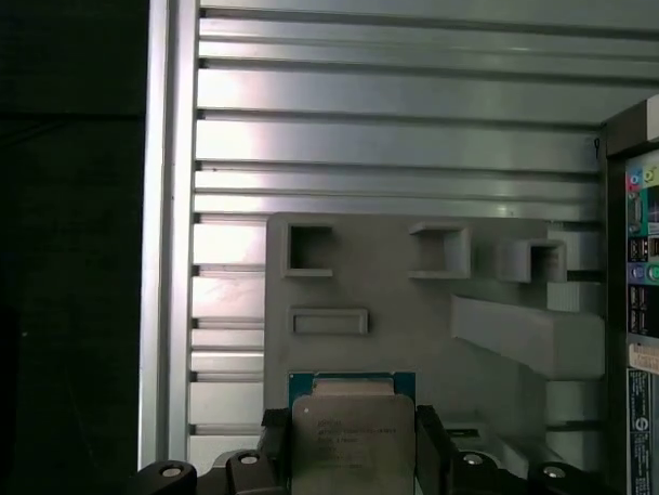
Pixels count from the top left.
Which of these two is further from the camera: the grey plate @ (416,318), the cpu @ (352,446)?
grey plate
